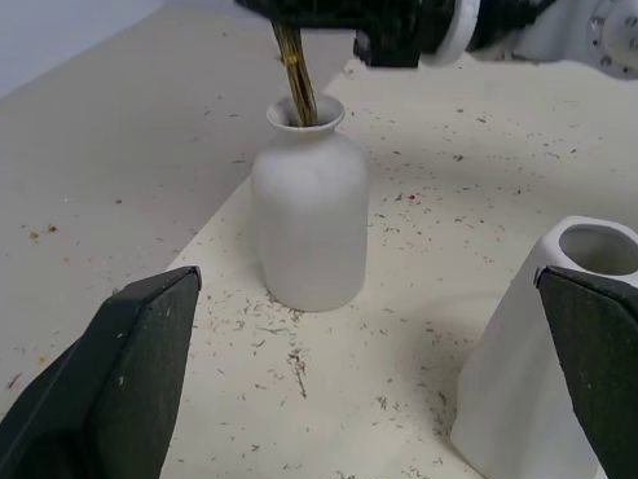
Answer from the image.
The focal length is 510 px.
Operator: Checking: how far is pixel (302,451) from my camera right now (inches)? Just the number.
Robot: 10.9
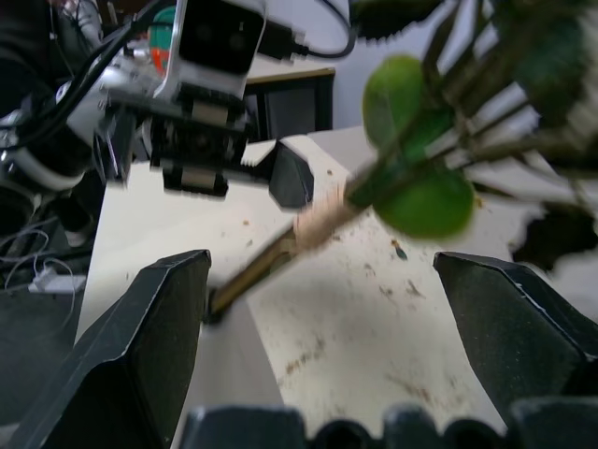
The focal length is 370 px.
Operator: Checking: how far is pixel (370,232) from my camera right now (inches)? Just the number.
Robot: 18.1
